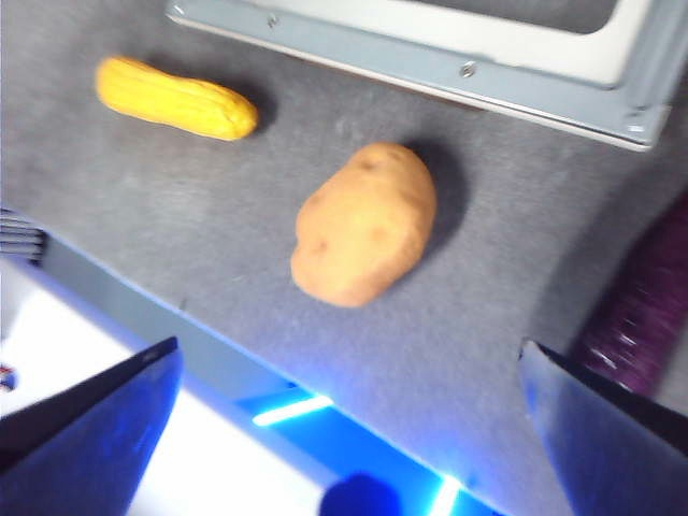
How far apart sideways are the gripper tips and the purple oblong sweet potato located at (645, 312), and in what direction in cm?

12.1 cm right.

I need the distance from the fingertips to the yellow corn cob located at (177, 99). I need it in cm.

24.9 cm.

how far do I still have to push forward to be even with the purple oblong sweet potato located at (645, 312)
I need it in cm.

6.4 cm.

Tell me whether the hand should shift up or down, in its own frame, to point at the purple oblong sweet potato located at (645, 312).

Down.

